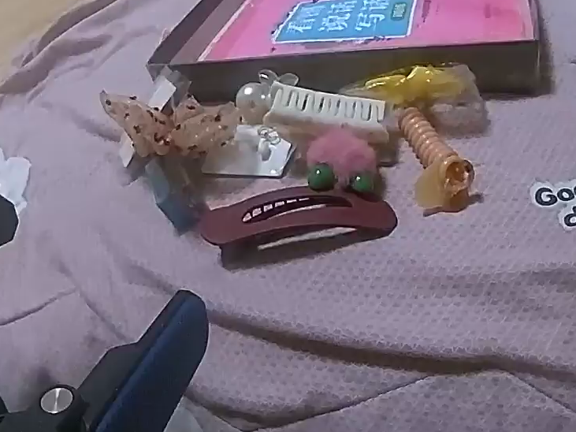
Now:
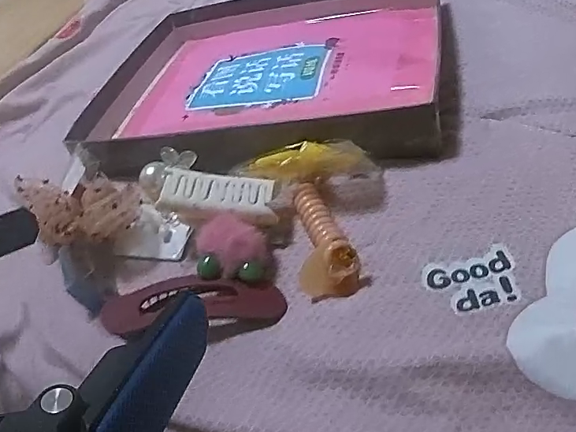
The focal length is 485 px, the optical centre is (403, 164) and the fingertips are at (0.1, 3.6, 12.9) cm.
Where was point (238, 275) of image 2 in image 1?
[351, 187]
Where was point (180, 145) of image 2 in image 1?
[279, 68]
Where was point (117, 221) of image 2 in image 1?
[217, 136]
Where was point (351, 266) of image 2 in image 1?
[465, 181]
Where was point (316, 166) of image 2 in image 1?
[425, 90]
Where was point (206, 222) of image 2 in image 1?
[316, 137]
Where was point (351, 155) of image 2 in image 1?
[462, 81]
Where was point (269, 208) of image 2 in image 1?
[381, 125]
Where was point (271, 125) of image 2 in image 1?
[376, 52]
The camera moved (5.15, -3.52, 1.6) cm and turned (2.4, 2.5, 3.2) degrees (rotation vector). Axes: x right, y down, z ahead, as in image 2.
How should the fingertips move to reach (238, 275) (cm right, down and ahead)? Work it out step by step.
In image 1: (351, 187)
Lens distortion: too large to triangulate
Estimated depth ~ 25.5 cm
Right of the camera ~ -9.3 cm
Down from the camera ~ 6.2 cm
From the fingertips = (right, down, depth) - fingertips = (-9.3, 6.2, 25.5) - (0.1, 3.6, 12.9) = (-9.4, 2.6, 12.6) cm
If I closed now, would that point be between the fingertips? no
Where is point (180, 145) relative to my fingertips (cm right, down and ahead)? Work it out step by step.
In image 1: (279, 68)
Lens distortion: too large to triangulate
Estimated depth ~ 31.5 cm
Right of the camera ~ -15.7 cm
Down from the camera ~ -1.3 cm
From the fingertips = (right, down, depth) - fingertips = (-15.7, -1.3, 31.5) - (0.1, 3.6, 12.9) = (-15.8, -4.9, 18.6) cm
If I closed now, would that point be between the fingertips? no
